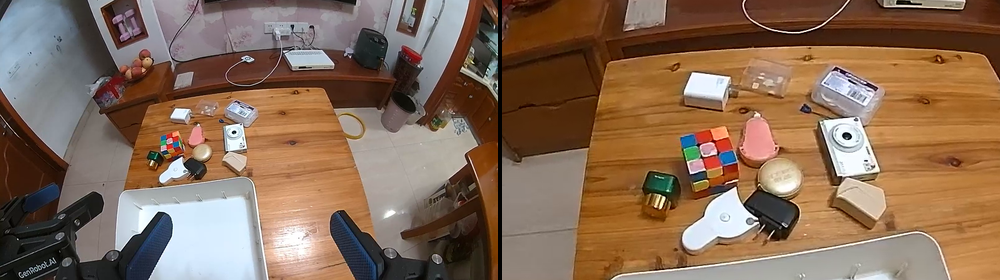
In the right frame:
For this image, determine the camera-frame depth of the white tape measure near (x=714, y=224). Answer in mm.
439 millimetres

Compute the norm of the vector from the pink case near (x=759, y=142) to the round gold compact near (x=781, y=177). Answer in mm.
57 millimetres

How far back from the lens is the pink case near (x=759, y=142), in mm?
500 millimetres

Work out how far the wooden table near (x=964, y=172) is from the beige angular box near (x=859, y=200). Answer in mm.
176 millimetres

